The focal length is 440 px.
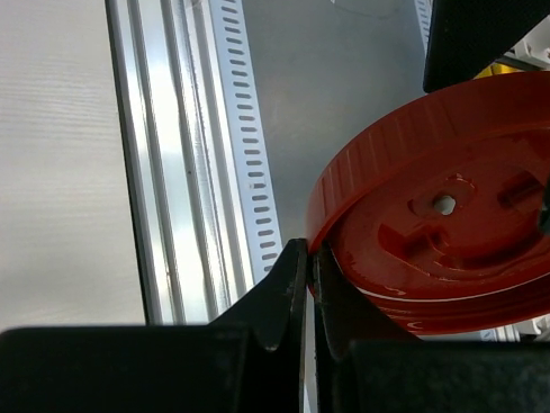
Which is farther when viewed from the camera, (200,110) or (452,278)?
(200,110)

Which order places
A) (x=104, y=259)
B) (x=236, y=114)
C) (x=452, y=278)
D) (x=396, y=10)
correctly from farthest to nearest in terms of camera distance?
(x=396, y=10) > (x=236, y=114) > (x=104, y=259) > (x=452, y=278)

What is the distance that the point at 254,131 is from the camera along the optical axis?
42.1 centimetres

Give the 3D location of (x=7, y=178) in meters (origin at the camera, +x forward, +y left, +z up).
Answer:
(0.291, 0.171, 0.018)

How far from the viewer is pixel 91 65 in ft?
1.10

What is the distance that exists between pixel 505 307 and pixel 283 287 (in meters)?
0.12

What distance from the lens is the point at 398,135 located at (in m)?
0.10

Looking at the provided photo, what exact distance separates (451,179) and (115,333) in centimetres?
11.3

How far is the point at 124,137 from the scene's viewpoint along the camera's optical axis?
1.133 feet

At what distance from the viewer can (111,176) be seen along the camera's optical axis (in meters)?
0.33

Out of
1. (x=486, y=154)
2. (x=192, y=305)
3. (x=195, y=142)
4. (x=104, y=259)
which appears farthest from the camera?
(x=195, y=142)

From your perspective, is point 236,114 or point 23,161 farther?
point 236,114

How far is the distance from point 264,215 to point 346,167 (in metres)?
0.30

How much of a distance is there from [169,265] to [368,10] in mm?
431

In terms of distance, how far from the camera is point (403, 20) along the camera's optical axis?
622 millimetres

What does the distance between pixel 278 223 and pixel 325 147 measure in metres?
0.11

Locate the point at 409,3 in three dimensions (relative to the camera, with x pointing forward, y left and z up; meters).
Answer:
(0.645, -0.205, 0.308)

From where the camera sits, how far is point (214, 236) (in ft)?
1.24

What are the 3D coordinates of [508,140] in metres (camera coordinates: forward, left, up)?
(0.112, -0.062, 0.018)

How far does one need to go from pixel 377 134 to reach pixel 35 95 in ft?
0.92

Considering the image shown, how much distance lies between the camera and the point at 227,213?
388 millimetres

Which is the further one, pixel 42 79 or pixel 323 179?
pixel 42 79

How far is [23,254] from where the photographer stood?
29.0 cm
